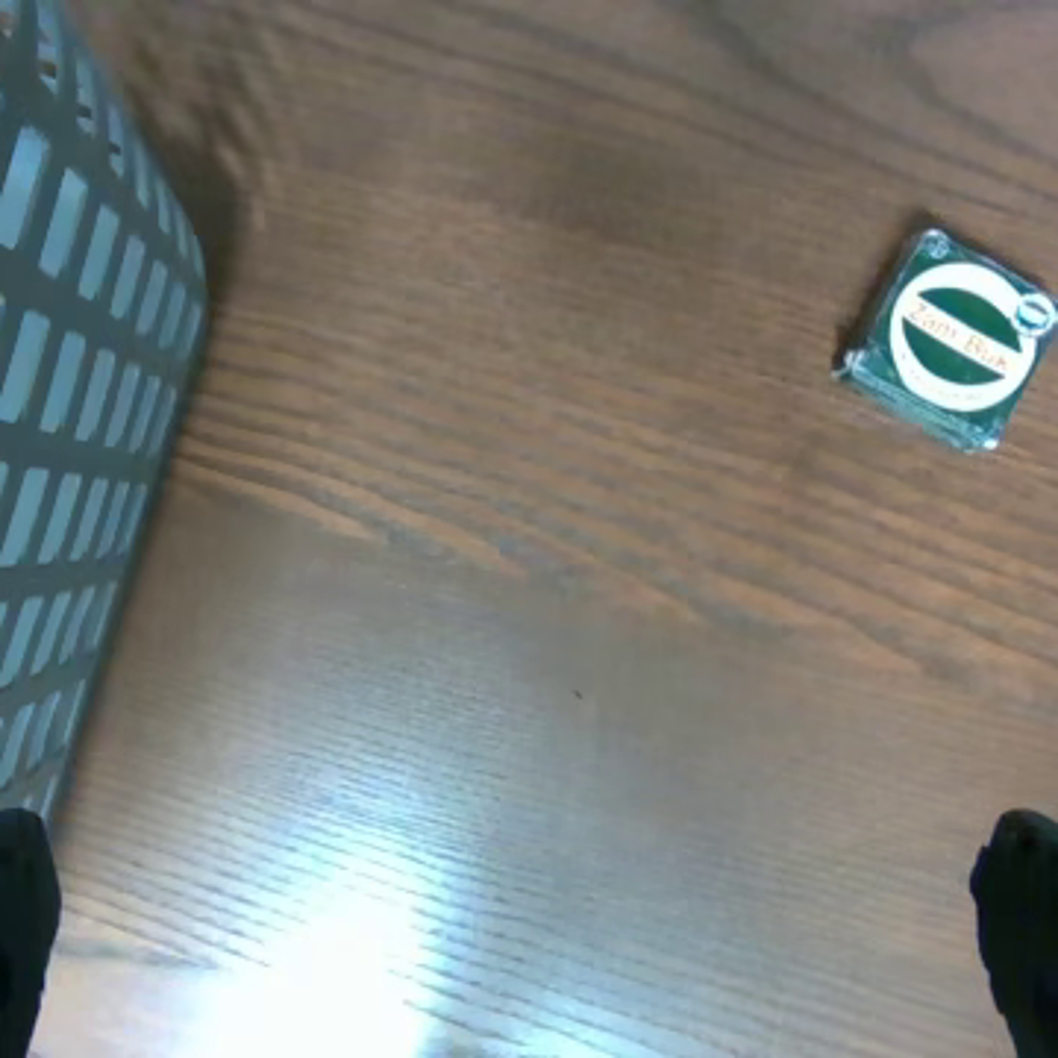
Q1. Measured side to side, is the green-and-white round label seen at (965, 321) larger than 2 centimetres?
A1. Yes.

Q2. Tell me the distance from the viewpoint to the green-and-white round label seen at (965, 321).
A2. Approximately 357 millimetres.

